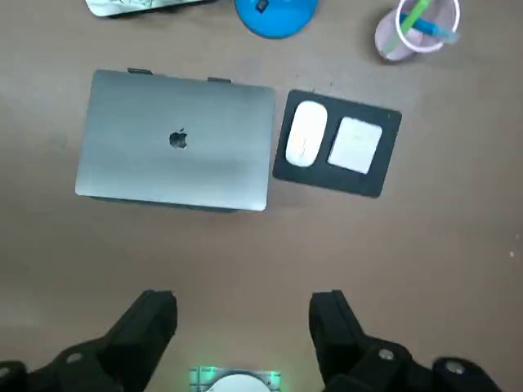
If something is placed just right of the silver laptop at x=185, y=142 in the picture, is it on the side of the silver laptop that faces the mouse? Yes.
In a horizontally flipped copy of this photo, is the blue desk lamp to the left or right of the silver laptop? Left.
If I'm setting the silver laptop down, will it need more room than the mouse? Yes.
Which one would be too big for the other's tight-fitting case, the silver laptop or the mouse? The silver laptop.
